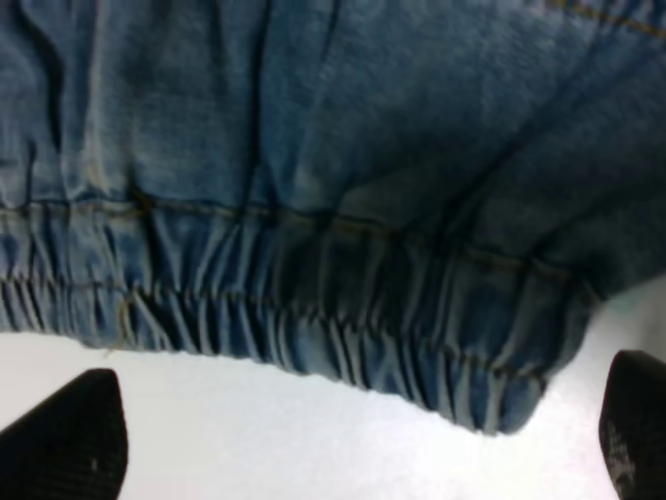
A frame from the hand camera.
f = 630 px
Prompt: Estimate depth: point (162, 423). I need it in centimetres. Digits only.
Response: 20.6

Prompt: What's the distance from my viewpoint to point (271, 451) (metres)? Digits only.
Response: 0.188

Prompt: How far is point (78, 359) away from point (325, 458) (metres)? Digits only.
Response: 0.096

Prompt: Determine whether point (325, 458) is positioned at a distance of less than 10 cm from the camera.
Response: Nope.

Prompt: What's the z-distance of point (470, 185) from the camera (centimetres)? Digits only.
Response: 14.2

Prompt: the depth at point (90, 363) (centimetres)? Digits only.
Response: 21.6

